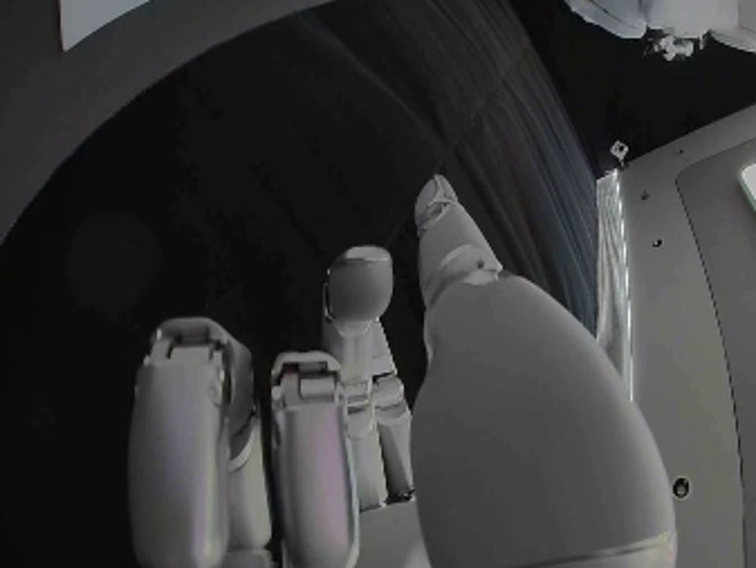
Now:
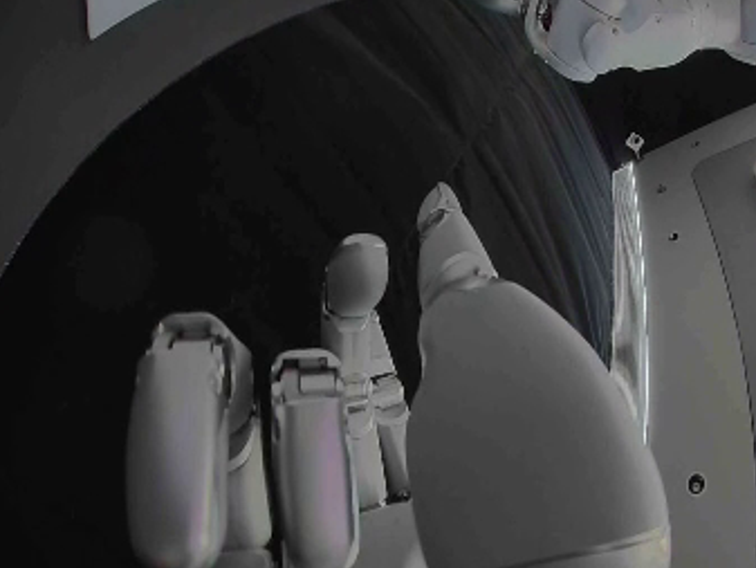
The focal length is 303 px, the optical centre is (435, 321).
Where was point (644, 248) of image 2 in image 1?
[628, 254]
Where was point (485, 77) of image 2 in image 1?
[469, 83]
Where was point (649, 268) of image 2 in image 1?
[633, 274]
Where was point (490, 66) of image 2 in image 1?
[474, 72]
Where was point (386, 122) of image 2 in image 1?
[367, 127]
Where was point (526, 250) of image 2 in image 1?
[507, 256]
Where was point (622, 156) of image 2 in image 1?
[606, 163]
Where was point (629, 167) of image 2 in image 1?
[613, 174]
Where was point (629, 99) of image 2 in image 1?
[614, 107]
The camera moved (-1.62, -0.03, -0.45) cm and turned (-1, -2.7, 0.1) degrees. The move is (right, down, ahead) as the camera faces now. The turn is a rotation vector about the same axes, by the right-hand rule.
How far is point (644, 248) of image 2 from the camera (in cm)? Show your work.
In image 1: (628, 254)
Lens distortion: too large to triangulate
Depth by eye ≈ 185.4 cm
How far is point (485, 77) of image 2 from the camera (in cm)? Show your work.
In image 1: (469, 83)
Lens distortion: too large to triangulate
Depth by eye ≈ 107.0 cm
